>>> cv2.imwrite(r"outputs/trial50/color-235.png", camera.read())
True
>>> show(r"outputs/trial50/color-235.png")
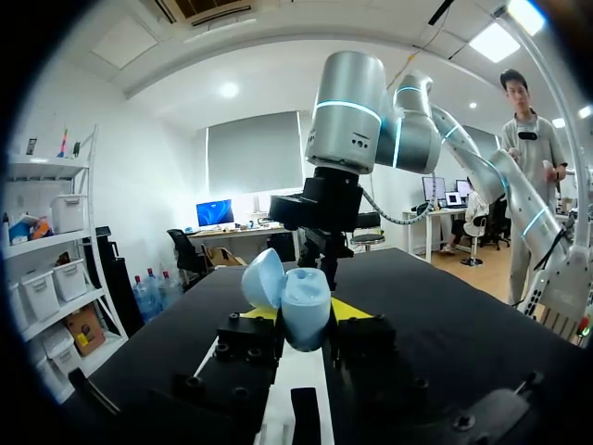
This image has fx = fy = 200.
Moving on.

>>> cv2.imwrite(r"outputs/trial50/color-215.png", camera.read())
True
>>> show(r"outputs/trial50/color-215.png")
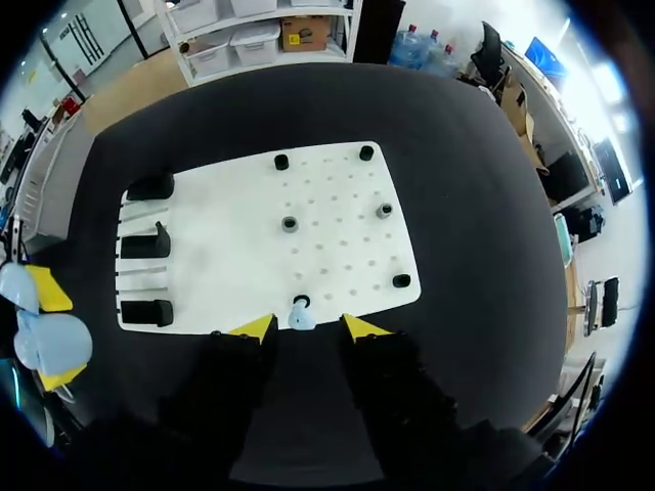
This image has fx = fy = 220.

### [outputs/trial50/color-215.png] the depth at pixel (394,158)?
203 mm, roughly.

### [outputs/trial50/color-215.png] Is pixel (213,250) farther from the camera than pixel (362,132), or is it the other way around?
Pixel (362,132), it's more distant.

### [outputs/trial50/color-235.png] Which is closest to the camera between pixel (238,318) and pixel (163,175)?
It's pixel (238,318).

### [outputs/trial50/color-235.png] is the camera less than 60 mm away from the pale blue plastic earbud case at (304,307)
No

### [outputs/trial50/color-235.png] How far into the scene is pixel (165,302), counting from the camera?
Around 1465 mm.

